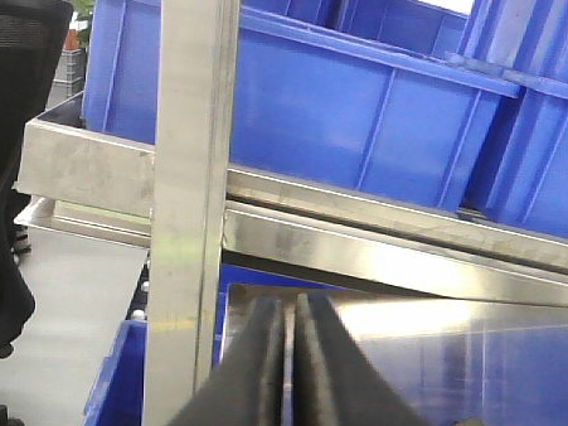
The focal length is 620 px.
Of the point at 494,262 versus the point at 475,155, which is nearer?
the point at 494,262

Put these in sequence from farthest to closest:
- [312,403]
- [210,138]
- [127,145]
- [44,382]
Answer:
1. [44,382]
2. [127,145]
3. [210,138]
4. [312,403]

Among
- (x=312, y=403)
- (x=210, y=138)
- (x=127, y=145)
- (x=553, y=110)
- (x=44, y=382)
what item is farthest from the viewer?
(x=44, y=382)

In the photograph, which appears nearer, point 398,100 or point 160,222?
point 160,222

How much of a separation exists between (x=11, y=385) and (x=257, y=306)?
1729 millimetres

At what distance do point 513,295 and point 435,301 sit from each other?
3.86 inches

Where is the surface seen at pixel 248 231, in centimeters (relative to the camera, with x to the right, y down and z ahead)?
(-3.3, 1.7, 58.2)

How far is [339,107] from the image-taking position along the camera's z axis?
67.7cm

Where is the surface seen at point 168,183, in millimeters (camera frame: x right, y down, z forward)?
(-102, -26, 546)

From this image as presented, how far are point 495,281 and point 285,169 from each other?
25.3 cm

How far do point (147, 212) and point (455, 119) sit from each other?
1.159 feet

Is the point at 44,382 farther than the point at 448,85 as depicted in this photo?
Yes

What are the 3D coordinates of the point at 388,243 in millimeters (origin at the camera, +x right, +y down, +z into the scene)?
(102, 30, 602)

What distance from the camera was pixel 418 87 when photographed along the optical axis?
26.51 inches

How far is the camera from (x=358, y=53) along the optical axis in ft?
2.121

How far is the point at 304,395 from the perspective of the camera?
0.095 metres

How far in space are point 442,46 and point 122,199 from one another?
765mm

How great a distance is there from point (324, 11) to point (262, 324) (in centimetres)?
99.4

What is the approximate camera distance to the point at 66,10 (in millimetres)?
977

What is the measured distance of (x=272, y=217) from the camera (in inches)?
22.99

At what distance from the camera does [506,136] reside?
0.695 metres

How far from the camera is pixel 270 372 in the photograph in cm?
9.2

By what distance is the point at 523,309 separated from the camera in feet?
1.947
